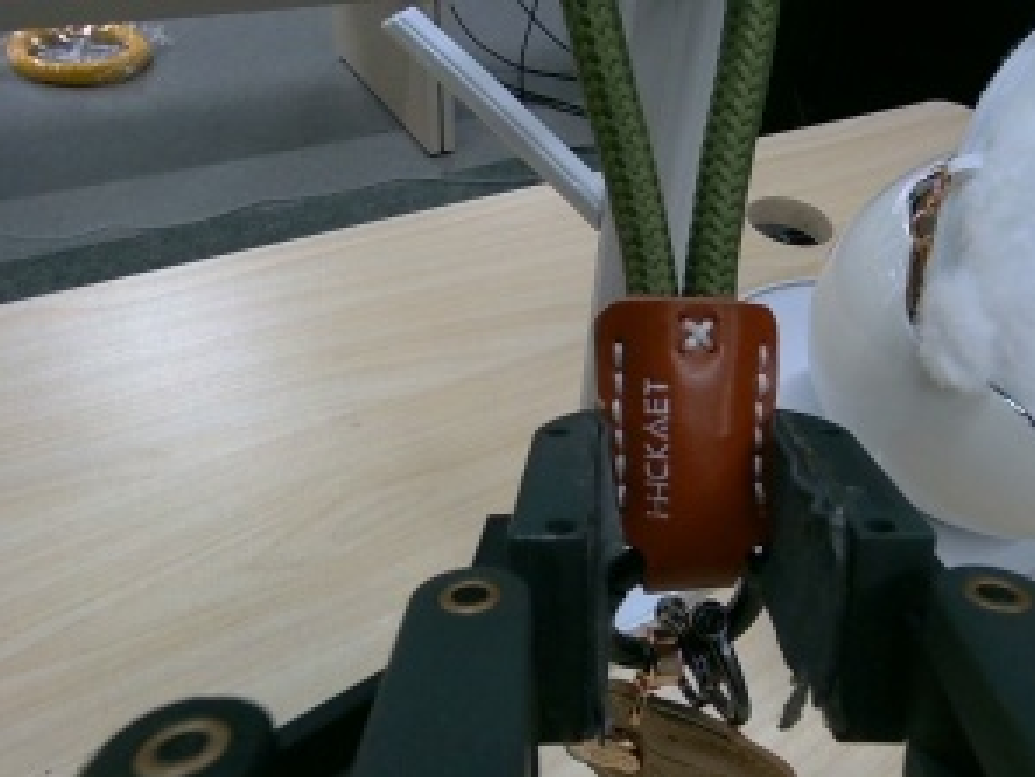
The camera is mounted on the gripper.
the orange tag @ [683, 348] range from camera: 0.089 meters.
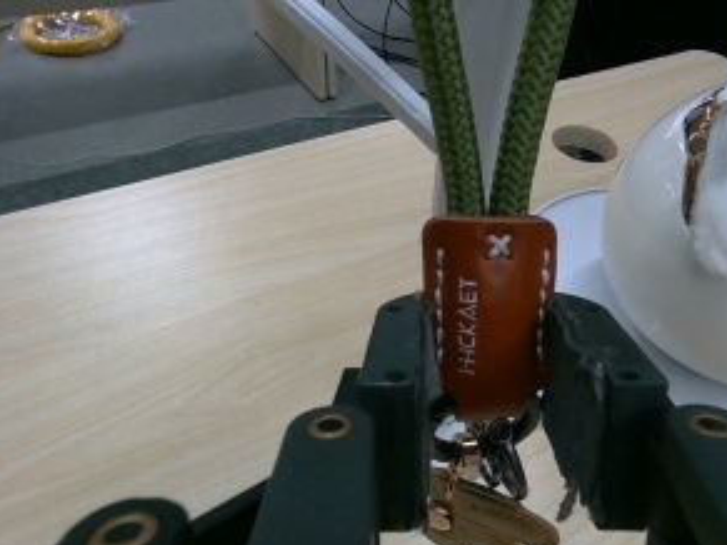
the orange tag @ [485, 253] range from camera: 0.090 meters.
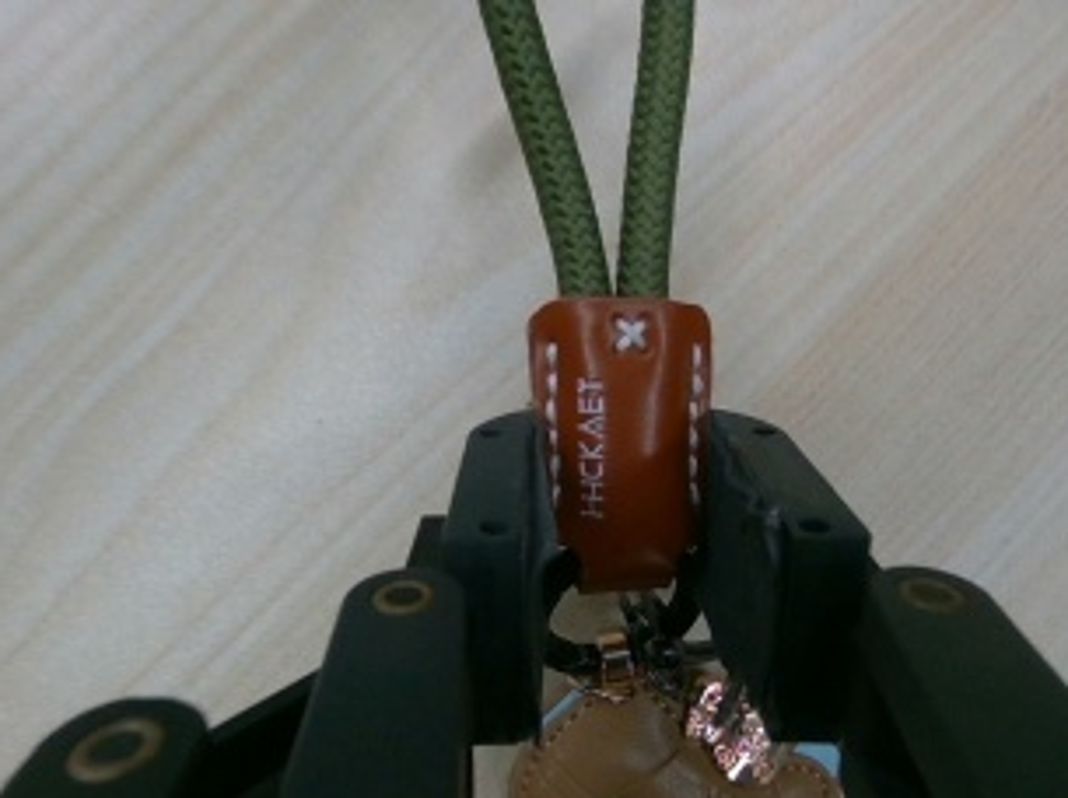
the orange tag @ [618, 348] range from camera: 0.089 meters.
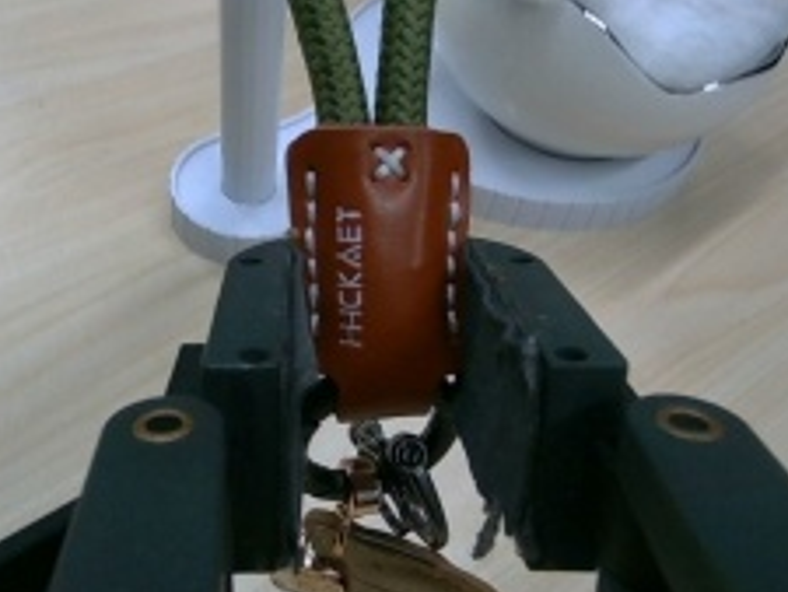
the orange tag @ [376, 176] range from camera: 0.087 meters.
